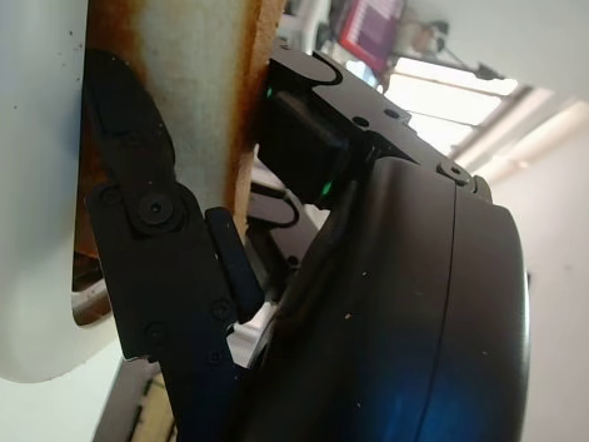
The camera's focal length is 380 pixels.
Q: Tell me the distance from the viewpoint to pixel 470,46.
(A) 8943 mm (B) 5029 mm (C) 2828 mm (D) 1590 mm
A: C
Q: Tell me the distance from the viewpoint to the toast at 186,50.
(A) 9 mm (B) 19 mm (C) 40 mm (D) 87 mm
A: D
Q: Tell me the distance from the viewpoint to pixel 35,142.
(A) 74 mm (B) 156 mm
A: A
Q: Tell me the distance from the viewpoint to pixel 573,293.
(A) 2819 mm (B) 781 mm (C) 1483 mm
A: A
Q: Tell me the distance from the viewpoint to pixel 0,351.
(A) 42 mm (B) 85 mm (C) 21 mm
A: B
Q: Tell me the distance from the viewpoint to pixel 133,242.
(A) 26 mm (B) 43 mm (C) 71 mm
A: C
